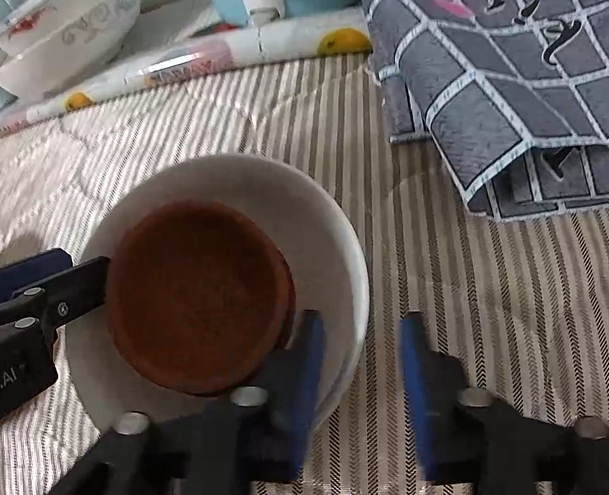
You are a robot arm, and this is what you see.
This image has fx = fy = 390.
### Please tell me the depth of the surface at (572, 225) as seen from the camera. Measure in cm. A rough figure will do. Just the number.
17

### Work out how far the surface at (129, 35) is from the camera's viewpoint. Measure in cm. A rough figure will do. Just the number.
37

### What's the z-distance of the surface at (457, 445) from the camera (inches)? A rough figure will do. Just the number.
3

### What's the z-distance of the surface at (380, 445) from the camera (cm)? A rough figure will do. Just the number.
15

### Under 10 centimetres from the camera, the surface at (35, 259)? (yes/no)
No

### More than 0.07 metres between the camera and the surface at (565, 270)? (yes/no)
Yes

